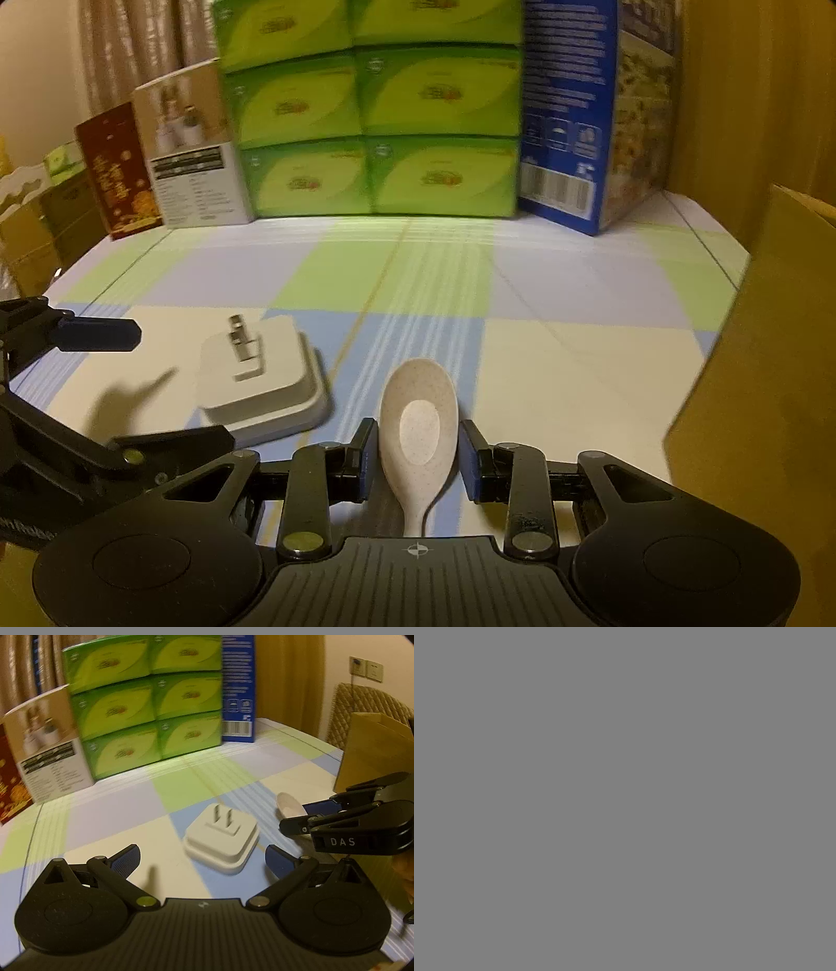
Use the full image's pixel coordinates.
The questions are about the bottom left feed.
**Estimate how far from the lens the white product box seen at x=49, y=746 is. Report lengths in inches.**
about 9.0 in

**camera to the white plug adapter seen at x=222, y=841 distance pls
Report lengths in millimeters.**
about 165 mm

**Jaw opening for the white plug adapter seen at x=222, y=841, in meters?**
about 0.064 m

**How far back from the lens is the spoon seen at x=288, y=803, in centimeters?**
about 22.2 cm

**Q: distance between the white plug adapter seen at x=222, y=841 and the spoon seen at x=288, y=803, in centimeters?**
about 11.0 cm

